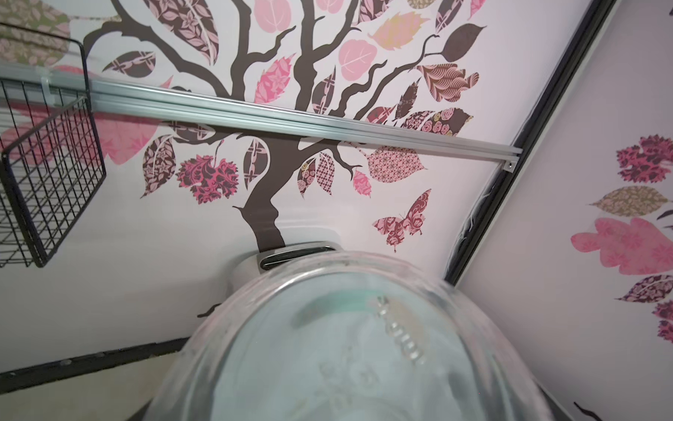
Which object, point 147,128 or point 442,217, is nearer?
point 147,128

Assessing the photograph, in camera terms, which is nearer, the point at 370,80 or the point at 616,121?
the point at 370,80

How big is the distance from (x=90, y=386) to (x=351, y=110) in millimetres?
580

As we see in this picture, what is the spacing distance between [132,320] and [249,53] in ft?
1.525

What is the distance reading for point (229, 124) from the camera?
13.01 inches

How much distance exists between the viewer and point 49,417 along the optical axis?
0.354 m

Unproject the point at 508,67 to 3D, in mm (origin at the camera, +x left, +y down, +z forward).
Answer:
(-375, -291, 525)

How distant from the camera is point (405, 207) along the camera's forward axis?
2.090ft

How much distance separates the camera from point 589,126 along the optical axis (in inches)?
21.42

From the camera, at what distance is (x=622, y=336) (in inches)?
20.07

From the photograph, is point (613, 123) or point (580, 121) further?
point (580, 121)

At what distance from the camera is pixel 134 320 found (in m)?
0.454

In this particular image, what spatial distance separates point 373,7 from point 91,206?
47.9 centimetres

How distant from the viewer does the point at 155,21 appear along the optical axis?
0.924ft

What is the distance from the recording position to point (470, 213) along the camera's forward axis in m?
0.766

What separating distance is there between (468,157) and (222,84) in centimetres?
57.9

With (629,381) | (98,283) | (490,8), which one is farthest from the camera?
(629,381)

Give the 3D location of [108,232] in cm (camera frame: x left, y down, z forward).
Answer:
(32.9, 3.0, 37.0)

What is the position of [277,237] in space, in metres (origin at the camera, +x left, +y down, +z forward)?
(0.120, 0.051, 0.514)

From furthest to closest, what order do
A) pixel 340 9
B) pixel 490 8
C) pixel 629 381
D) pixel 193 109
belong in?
pixel 629 381
pixel 490 8
pixel 340 9
pixel 193 109

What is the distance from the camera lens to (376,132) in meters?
0.432

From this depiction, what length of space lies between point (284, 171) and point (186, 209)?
165mm

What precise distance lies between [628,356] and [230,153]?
864 mm
